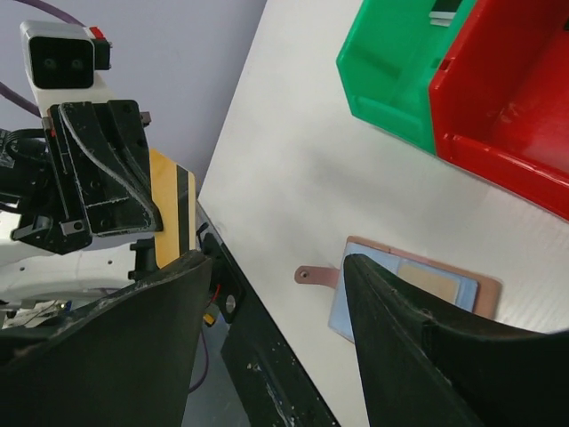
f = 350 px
Q1. I'd like the distance from the camera to the spot at 274,162.
A1. 543mm

Q2. When you look at this picture and think about how far things are from the camera, which would you say is nearer, the spot at 305,43 or the spot at 492,255?
A2. The spot at 492,255

Q3. In three-dimensional space, how far apart are the spot at 316,265 and the spot at 492,255?
A3. 202mm

